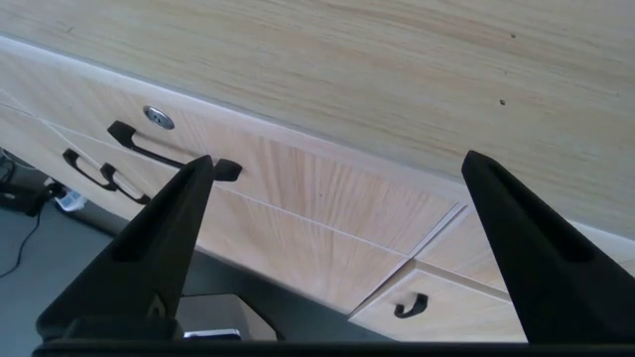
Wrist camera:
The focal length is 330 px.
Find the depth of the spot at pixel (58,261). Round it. It's about 102 centimetres away.
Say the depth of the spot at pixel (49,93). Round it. About 25 centimetres.
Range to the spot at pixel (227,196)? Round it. Maybe 32 centimetres.
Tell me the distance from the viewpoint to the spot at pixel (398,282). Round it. Maybe 36 centimetres.
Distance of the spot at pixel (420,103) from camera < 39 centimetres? Yes
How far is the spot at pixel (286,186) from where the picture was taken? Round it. Looks like 25 centimetres.
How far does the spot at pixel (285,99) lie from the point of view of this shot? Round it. The spot at pixel (285,99) sits about 19 centimetres away.
